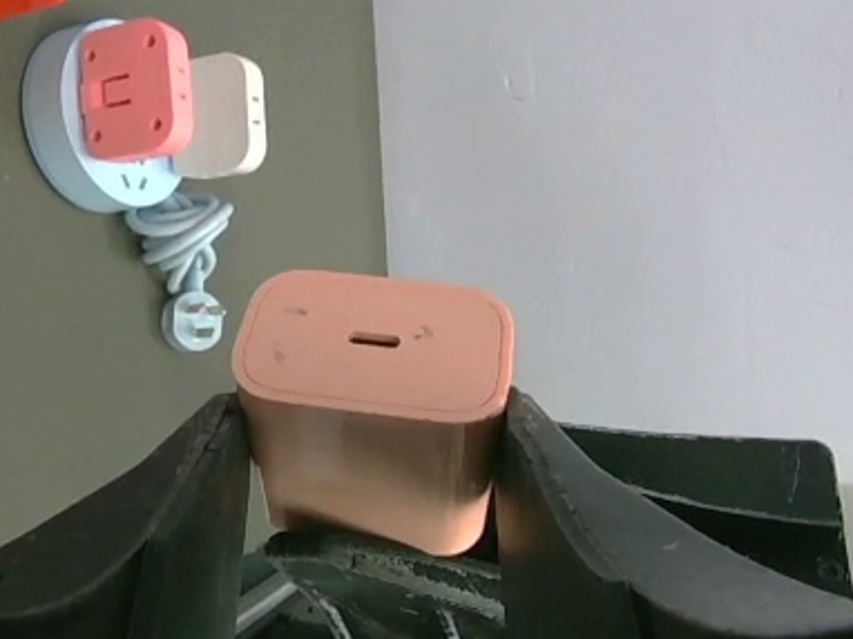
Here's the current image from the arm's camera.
- If this photo were rotated 90 degrees clockwise, would the plug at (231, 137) end up nearer the bottom or top?
- Top.
- Which way, left or right, should a helper shove the plug, as seen by the camera, so the gap between it and the gripper shrinks?
- Right.
